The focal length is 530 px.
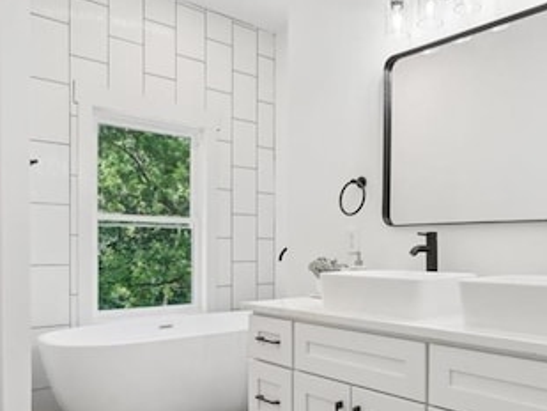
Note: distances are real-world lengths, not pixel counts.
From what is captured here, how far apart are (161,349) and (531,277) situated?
78.4 inches

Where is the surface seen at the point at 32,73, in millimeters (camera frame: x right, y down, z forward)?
(-1445, -786, 3536)

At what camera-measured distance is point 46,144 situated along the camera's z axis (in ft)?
11.6

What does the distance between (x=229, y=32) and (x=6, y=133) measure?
228 centimetres

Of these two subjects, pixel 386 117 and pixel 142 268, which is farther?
pixel 142 268

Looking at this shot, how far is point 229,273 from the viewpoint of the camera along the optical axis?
167 inches

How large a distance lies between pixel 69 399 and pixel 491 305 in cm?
238

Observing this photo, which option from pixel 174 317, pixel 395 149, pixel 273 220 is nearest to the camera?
pixel 395 149

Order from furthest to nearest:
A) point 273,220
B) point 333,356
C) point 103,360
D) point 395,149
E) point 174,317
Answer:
point 273,220 > point 174,317 > point 103,360 > point 395,149 > point 333,356

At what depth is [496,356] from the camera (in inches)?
49.6

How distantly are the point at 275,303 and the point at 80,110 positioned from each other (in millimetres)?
2245

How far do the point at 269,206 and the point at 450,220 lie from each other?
263cm

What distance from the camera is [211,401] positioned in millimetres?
3082

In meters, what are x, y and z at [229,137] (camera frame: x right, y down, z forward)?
(-0.33, -0.53, 4.35)

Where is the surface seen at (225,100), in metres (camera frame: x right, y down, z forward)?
(-0.35, -0.82, 4.36)

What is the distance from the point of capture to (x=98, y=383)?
2788 millimetres

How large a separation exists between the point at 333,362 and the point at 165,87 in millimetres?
2879

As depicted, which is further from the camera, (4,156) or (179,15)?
(179,15)

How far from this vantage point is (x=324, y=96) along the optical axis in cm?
268

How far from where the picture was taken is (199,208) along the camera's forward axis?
13.9 ft

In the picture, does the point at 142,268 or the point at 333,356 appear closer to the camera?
the point at 333,356

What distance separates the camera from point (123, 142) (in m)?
4.00

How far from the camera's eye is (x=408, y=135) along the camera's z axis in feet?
7.29
